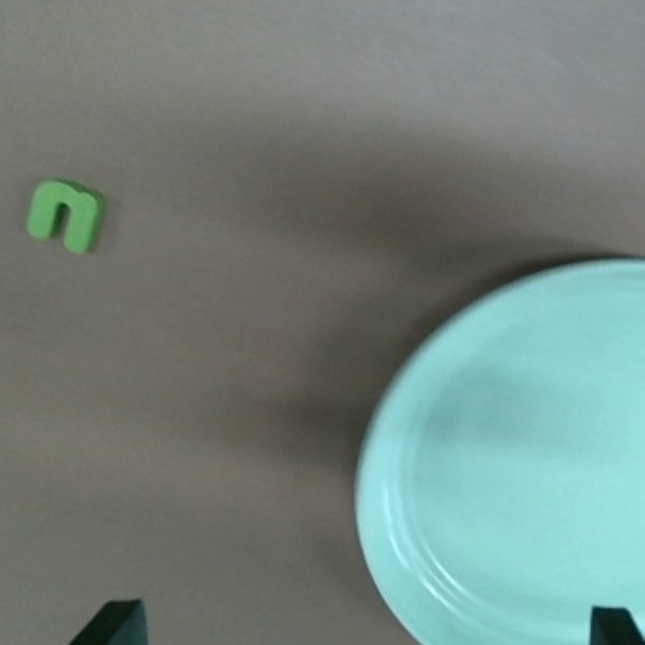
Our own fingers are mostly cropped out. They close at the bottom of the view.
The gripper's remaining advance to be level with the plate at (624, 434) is 15.0cm.
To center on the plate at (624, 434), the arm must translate right.
